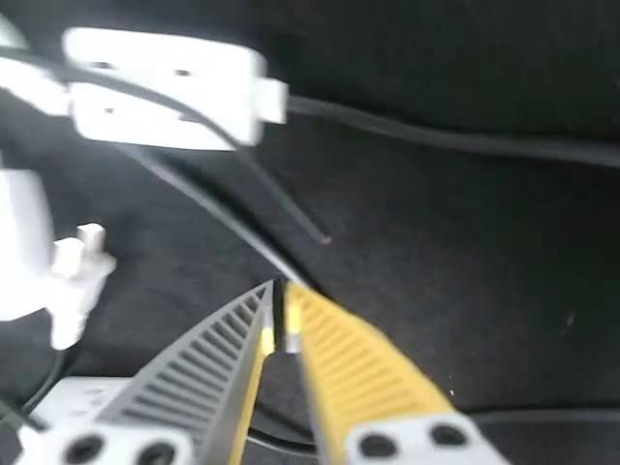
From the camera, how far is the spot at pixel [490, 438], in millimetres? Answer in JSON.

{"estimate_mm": 173}

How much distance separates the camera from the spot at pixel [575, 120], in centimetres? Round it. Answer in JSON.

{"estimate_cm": 13}

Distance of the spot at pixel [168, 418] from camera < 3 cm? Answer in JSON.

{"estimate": false}

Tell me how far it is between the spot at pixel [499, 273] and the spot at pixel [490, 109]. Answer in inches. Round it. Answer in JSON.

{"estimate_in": 2}

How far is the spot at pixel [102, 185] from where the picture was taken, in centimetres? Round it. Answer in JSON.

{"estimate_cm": 16}

